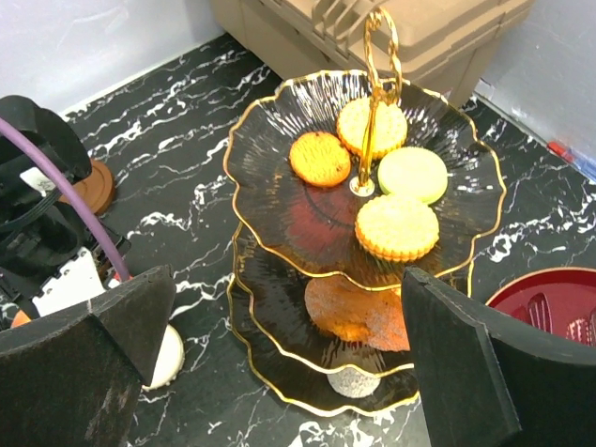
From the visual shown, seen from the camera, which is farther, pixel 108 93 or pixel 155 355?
pixel 108 93

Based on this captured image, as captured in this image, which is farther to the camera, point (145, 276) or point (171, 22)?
point (171, 22)

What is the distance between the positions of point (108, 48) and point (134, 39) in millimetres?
45

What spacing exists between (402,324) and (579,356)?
25.4cm

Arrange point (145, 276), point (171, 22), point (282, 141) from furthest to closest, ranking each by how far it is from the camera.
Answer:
point (171, 22) > point (282, 141) > point (145, 276)

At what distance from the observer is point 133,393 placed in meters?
0.116

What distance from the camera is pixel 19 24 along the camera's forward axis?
0.557 metres

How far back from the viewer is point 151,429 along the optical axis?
41.4 cm

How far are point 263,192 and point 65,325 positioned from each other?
164 millimetres

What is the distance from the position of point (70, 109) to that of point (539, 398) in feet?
2.374

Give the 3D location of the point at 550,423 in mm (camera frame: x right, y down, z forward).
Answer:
(39, 31, 61)

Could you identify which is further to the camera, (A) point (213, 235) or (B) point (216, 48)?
(B) point (216, 48)

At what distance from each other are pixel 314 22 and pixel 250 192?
0.924 ft

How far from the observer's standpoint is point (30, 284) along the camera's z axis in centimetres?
34.9

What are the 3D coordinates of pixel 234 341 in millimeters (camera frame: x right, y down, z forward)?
(-71, 132, 455)

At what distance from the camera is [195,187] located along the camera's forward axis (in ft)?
1.830

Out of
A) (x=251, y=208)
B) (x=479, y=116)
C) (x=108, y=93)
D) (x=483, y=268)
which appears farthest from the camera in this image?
(x=108, y=93)

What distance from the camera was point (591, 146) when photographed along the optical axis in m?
0.549

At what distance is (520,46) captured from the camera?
0.561 m

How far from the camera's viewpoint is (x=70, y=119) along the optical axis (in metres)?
0.622

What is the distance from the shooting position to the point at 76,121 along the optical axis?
62.1cm

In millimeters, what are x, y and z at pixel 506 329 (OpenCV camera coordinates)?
(44, 22, 84)

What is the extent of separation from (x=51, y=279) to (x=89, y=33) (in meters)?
0.446
